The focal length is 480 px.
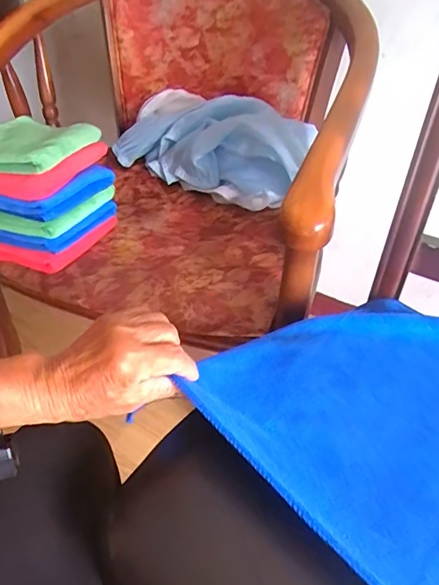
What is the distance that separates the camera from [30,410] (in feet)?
1.182

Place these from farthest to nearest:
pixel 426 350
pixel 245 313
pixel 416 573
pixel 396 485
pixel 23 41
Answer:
pixel 23 41 > pixel 245 313 > pixel 426 350 > pixel 396 485 > pixel 416 573

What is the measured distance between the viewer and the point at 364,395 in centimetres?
46.3

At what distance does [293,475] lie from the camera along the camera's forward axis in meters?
0.374

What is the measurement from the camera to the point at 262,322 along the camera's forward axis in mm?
636

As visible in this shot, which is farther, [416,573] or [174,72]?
[174,72]

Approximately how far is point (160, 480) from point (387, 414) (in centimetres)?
21.6

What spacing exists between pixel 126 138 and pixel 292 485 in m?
0.776

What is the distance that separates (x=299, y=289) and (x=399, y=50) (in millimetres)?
553

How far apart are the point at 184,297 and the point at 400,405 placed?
0.332m

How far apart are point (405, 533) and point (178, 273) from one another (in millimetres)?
465

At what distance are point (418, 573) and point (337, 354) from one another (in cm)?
21.6

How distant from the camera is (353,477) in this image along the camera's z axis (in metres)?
0.390

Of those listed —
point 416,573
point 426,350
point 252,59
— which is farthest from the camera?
point 252,59

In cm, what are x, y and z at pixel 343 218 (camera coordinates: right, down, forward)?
(28.7, -17.2, 109.9)

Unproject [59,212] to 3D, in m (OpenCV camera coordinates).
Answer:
(-0.232, -0.116, 0.687)

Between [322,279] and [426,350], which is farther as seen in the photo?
[322,279]

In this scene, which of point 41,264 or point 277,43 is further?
point 277,43

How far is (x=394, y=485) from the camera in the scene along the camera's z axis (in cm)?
38.9

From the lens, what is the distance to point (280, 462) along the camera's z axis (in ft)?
1.251

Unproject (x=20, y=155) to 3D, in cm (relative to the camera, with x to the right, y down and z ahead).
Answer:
(-27.2, -18.7, 64.9)

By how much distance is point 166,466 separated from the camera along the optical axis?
42.1cm

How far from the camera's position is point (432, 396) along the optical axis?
1.500 ft
